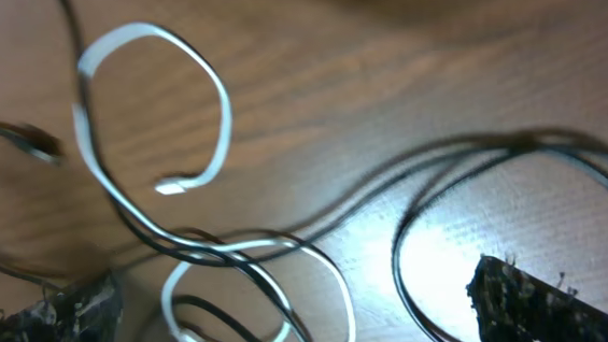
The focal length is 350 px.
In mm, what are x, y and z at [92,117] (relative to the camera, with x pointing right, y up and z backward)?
(-146, 37, -232)

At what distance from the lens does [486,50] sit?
176 mm

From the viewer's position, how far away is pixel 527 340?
70 mm

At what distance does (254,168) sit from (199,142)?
0.130 ft

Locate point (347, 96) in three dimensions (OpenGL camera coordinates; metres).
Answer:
(0.024, 0.041, -0.195)

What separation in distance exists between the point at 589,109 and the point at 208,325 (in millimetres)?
274

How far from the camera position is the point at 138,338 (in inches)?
11.23

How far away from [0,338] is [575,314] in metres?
0.105

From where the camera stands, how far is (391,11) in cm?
17.9

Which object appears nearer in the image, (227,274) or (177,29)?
(177,29)

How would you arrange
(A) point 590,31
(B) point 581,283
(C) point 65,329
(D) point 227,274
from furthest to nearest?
(D) point 227,274 > (B) point 581,283 > (A) point 590,31 > (C) point 65,329

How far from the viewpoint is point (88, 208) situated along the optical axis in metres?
0.256

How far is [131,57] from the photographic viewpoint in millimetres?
214

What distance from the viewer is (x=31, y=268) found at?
288 millimetres

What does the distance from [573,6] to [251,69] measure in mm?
158

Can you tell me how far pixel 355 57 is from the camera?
0.620 ft

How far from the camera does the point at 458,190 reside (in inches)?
7.79

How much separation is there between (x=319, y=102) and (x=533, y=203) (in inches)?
5.04

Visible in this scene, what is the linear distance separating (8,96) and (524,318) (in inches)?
12.67

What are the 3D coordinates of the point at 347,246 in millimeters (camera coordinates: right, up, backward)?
(27, -48, -222)

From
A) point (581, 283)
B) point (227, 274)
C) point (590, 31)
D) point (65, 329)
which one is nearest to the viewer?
point (65, 329)

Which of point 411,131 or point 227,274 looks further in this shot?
point 227,274

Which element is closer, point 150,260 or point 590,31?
point 590,31
